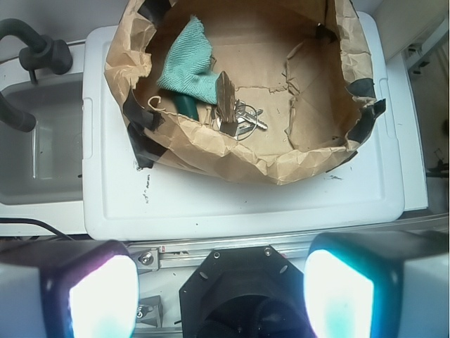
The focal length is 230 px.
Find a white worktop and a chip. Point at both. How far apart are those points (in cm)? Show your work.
White worktop: at (232, 204), depth ≈ 29.0 cm
Chip: at (225, 98), depth ≈ 27.6 cm
Offset across the image ≈ 12.8 cm
Depth offset = 29.0 - 27.6 = 1.4 cm
Distance = sqrt(offset across the image^2 + depth offset^2) = sqrt(12.8^2 + 1.4^2) = 12.9 cm
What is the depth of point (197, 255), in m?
0.29
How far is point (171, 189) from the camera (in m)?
0.29
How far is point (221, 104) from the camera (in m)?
0.28
